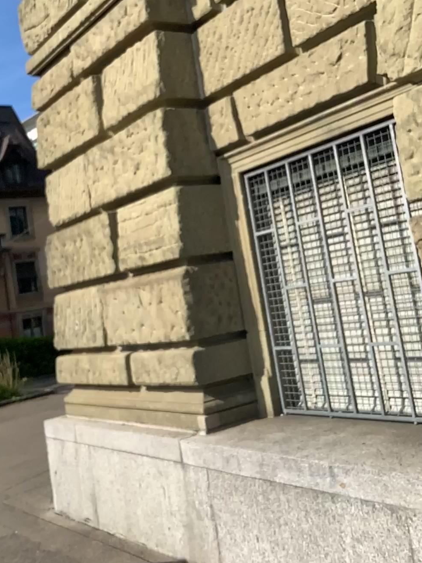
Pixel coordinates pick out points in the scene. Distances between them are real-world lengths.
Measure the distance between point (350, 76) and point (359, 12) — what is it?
1.01 ft

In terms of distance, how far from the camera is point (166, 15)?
4.31 m

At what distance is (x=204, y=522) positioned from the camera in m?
3.94

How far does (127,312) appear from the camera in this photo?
15.4 feet

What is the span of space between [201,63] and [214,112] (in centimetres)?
32

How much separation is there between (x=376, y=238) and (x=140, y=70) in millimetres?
1896

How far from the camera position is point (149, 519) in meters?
4.31

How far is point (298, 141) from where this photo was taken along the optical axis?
12.5 feet

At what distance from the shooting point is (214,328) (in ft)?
14.2

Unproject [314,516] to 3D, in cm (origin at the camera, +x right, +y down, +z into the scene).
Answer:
(47, 106, 328)

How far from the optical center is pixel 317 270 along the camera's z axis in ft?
13.5

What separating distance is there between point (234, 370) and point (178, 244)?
2.80 feet

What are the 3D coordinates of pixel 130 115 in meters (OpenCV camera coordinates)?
(-0.53, -1.10, 4.53)

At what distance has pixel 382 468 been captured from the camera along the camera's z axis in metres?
2.97

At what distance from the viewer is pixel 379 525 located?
2964 mm

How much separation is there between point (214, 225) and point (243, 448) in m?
1.38

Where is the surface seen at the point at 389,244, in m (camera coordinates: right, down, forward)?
(0.92, -0.19, 3.65)
